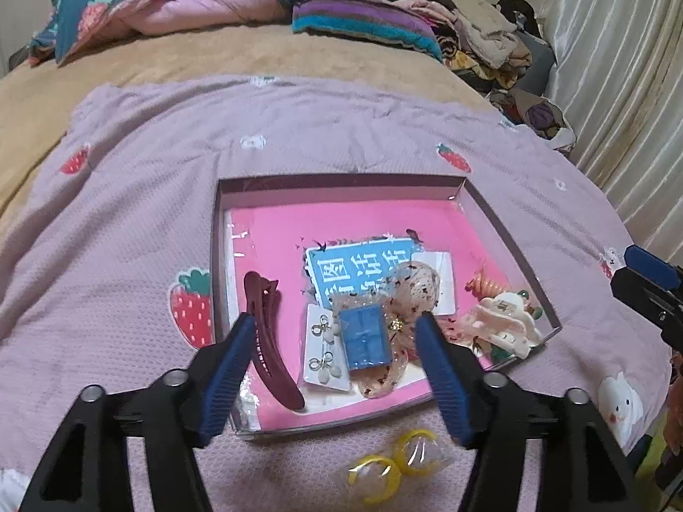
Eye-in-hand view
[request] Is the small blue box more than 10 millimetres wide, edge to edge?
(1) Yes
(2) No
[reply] (1)
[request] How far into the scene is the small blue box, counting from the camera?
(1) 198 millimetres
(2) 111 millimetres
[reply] (1)
